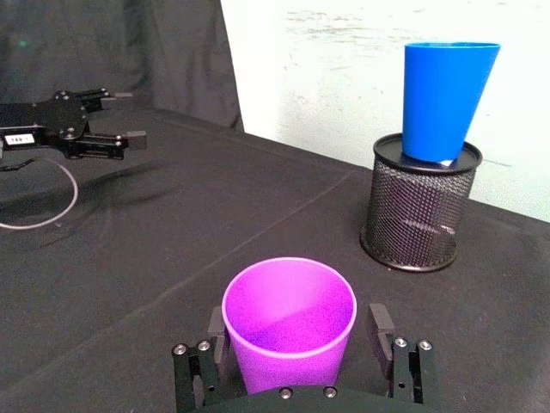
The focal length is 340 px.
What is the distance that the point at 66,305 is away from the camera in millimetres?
272

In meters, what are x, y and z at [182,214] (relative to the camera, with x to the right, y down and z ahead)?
(-0.106, 0.009, 0.392)

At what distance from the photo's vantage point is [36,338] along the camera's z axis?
245mm

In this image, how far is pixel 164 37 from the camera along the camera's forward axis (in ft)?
2.676

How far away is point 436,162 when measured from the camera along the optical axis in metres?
0.263

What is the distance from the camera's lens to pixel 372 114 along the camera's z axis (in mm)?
756

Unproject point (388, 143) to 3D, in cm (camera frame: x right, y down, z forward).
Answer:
(10.2, -5.7, 30.2)

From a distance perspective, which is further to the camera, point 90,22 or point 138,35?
point 138,35

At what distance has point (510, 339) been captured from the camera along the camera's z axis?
0.230 meters

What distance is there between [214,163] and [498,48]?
1.273ft

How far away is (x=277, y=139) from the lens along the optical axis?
1022 mm

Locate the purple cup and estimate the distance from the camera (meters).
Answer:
(290,321), 0.206 meters

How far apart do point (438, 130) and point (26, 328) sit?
13.50 inches

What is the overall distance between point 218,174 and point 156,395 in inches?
12.82

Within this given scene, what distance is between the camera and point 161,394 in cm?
20.5

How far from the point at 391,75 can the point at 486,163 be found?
0.831 ft

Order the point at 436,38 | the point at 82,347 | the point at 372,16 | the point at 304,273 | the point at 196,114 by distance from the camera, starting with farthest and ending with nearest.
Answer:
the point at 196,114
the point at 372,16
the point at 436,38
the point at 82,347
the point at 304,273
